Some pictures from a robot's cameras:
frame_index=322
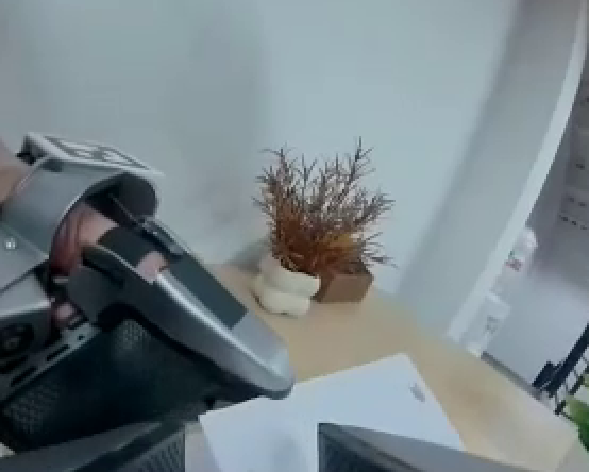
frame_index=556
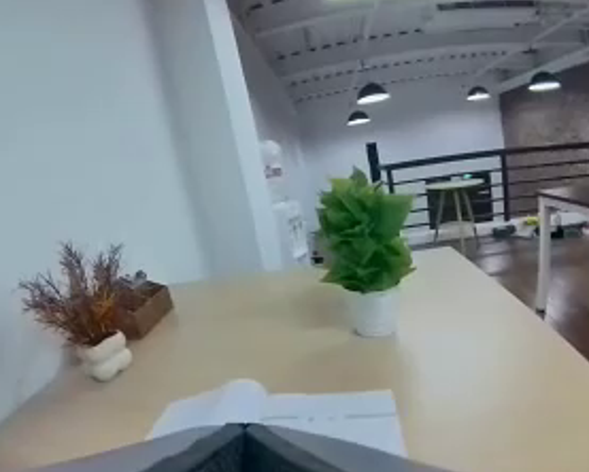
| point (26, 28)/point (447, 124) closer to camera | point (26, 28) |
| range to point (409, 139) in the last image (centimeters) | 530 |
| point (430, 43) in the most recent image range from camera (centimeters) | 441 |
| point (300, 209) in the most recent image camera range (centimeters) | 252 |
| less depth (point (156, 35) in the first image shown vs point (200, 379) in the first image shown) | point (200, 379) in the first image shown |
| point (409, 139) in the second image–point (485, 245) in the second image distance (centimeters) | 260 |
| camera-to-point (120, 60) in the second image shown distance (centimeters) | 105 |
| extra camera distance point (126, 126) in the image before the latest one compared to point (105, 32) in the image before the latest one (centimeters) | 7 |
